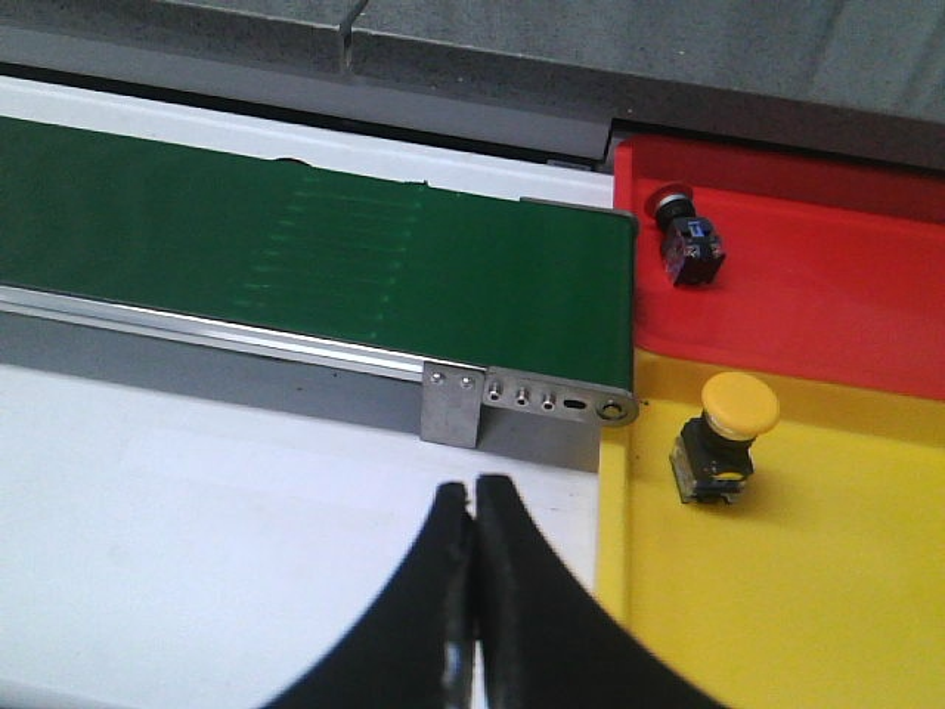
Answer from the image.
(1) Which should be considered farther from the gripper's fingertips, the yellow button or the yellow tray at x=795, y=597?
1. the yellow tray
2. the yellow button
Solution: 1
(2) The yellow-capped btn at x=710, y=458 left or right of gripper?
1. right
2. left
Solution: 1
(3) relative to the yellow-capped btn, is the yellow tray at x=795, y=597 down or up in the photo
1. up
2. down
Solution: 2
